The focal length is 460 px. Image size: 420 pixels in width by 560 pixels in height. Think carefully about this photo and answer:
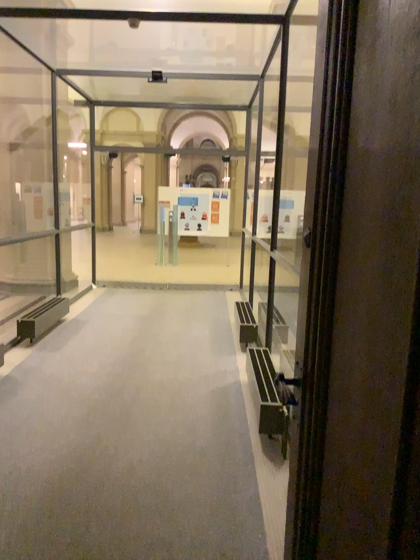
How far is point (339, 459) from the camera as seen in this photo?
111 centimetres

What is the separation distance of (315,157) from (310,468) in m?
0.88

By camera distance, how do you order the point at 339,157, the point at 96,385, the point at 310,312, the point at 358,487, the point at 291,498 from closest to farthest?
the point at 358,487, the point at 339,157, the point at 310,312, the point at 291,498, the point at 96,385

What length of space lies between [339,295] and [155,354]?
383 centimetres

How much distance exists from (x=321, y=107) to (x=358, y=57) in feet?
0.75

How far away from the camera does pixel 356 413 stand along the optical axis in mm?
1012

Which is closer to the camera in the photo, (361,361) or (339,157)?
(361,361)

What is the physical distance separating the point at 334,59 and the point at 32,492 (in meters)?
2.55

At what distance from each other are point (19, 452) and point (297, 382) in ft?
7.25

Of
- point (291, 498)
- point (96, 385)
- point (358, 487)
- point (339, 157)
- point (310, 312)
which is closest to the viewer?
point (358, 487)

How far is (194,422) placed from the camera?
3418mm

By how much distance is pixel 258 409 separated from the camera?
10.8 ft

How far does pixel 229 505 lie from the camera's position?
2.48 metres

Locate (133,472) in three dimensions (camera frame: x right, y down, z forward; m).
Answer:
(-0.45, 1.18, 2.75)

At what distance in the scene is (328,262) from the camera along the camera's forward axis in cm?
118

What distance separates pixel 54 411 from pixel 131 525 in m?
1.43

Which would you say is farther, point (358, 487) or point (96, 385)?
point (96, 385)

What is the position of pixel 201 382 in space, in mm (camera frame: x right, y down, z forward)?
(-70, 974, 4152)

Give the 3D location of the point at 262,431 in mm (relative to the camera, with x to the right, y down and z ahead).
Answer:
(364, 1070, 3166)

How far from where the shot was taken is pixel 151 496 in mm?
2539

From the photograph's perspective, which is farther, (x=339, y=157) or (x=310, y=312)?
(x=310, y=312)

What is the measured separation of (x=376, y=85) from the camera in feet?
3.11

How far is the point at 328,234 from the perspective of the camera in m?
1.18
